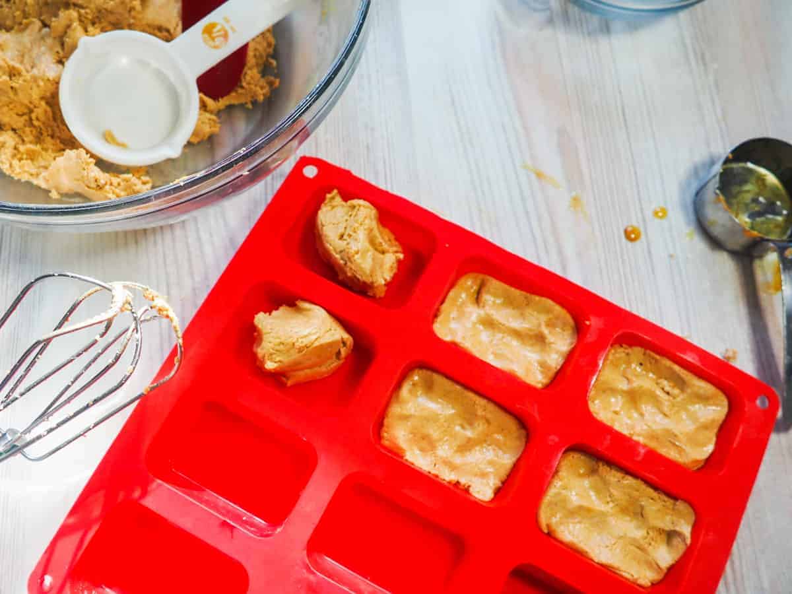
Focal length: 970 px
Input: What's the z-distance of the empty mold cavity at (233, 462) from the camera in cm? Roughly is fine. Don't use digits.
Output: Thirty-nine centimetres.
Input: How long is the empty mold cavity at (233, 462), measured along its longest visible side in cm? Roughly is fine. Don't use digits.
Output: Six centimetres.
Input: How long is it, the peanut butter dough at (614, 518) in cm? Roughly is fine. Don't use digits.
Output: Six centimetres.
